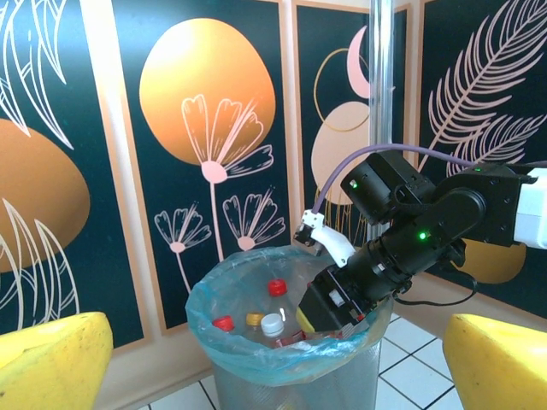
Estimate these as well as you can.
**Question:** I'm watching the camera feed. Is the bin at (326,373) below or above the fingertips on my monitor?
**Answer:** below

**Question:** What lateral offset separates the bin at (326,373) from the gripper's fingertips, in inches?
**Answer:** right by 2.1in

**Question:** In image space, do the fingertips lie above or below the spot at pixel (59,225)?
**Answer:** below

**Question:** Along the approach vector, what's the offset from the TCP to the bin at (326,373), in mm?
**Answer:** roughly 160mm

